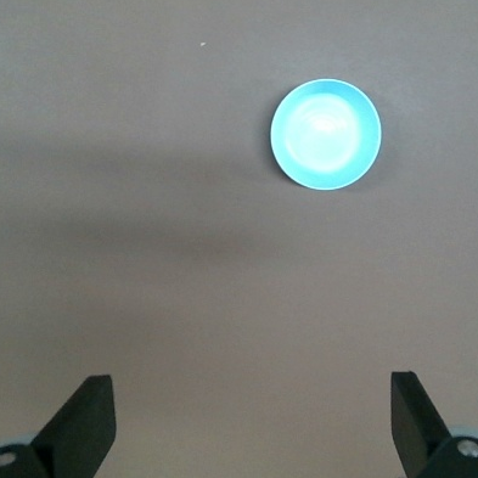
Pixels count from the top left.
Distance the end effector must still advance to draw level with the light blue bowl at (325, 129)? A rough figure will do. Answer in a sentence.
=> The light blue bowl at (325, 129) lies ahead of the gripper tips, along the gripper axis, by 40 centimetres.
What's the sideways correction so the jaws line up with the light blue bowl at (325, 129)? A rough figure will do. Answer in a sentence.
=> The lateral move that lines the hand up with the light blue bowl at (325, 129) is 6 centimetres right.
